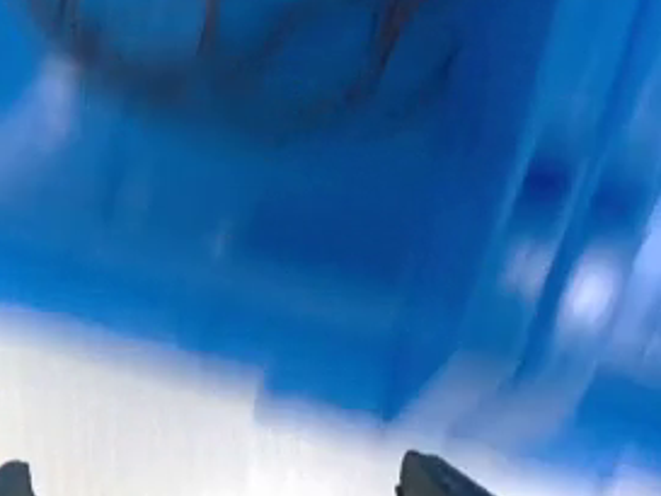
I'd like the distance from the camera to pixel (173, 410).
Roughly 27.2 cm.

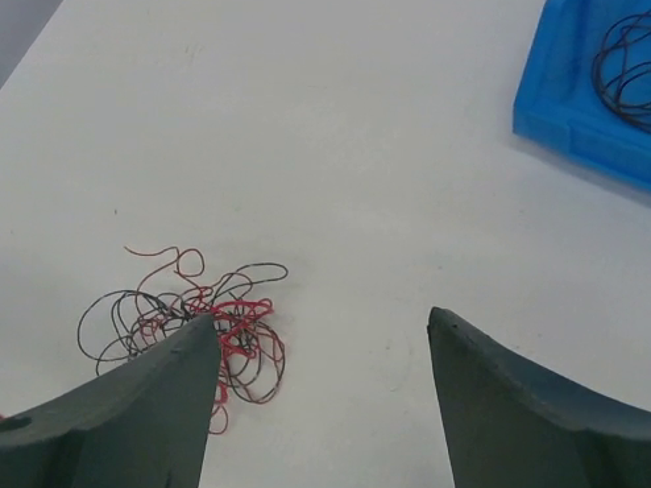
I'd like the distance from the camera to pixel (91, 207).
Roughly 51.4 cm.

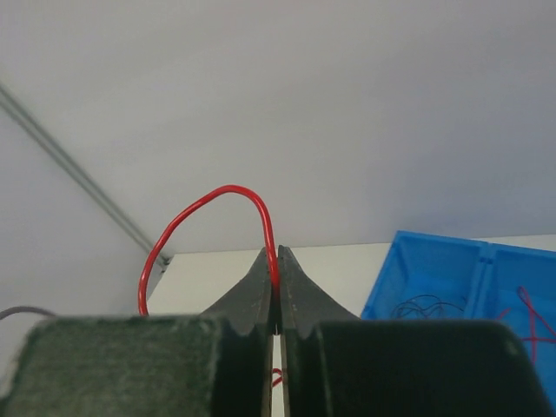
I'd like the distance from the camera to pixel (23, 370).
Roughly 3.1 cm.

